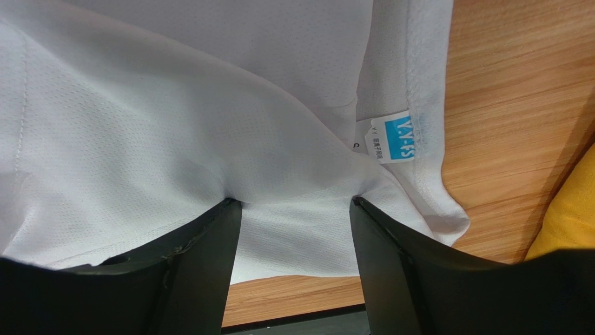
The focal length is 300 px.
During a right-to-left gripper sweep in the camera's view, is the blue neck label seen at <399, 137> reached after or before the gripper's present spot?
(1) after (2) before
2
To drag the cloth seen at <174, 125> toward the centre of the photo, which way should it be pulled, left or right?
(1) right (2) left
1
